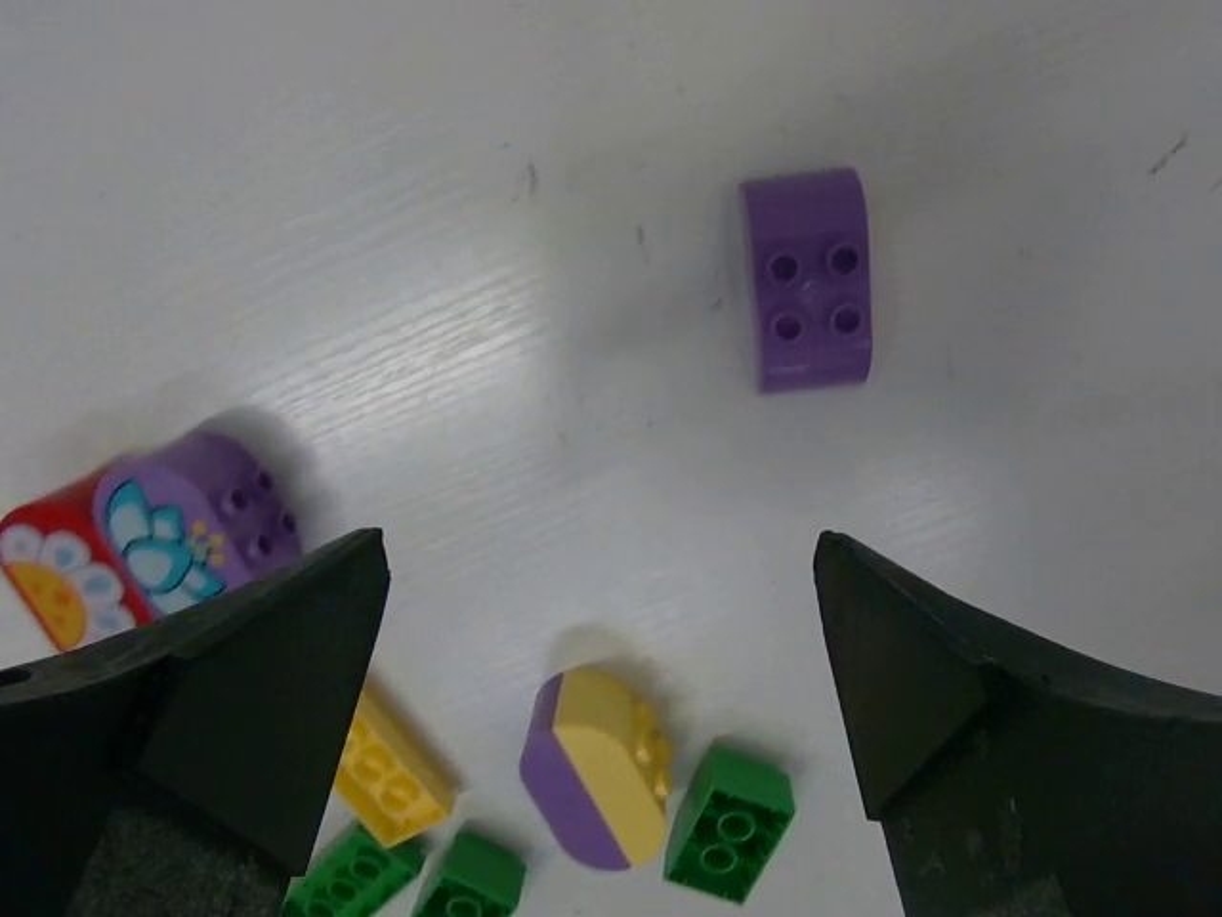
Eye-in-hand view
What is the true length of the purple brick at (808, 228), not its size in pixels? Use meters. 0.058 metres.
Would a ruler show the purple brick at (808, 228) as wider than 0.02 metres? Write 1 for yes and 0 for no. 1
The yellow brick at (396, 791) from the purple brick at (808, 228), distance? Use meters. 0.243 metres.
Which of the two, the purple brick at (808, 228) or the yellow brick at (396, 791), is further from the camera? The yellow brick.
